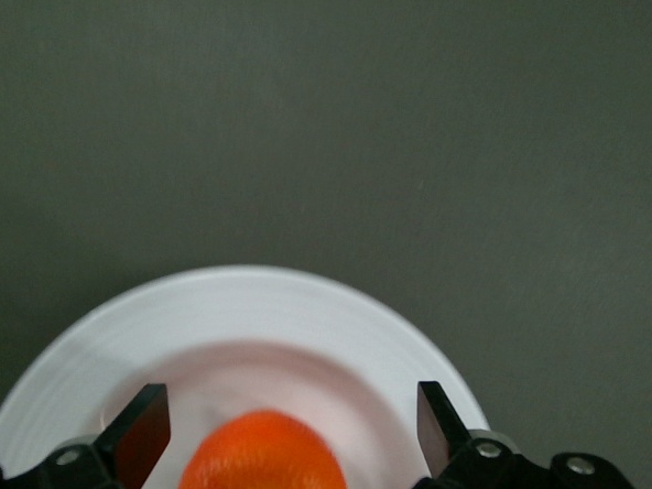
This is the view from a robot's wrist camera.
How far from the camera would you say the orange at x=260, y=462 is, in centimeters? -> 14.5 cm
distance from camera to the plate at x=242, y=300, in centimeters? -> 17.6 cm
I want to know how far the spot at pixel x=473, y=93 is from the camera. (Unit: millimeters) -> 218 mm
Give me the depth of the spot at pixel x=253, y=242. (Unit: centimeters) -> 20.9 cm
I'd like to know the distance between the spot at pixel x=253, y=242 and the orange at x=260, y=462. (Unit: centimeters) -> 10.0 cm
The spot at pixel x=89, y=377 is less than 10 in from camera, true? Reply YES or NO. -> YES
